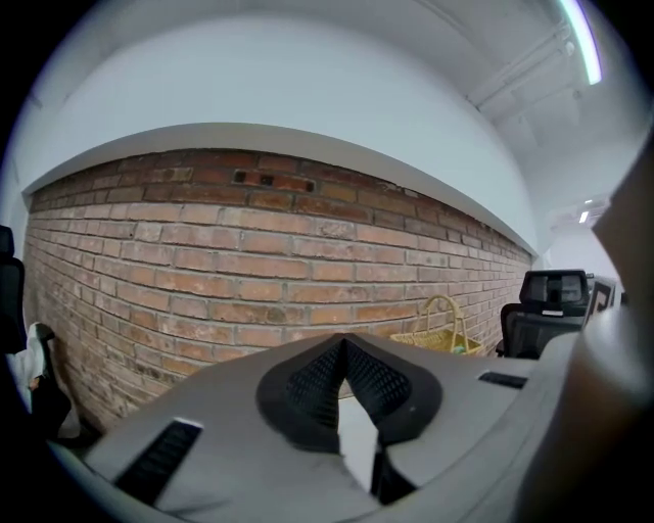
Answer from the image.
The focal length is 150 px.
Question: Need depth of pixel (352, 117) from the camera.
Answer: about 29.7 centimeters

Question: Give me the range from the camera to pixel (245, 127).
Answer: about 23.5 centimeters

Question: Distance from camera: which is greater, pixel (317, 205) or pixel (226, 301)?
Answer: pixel (317, 205)

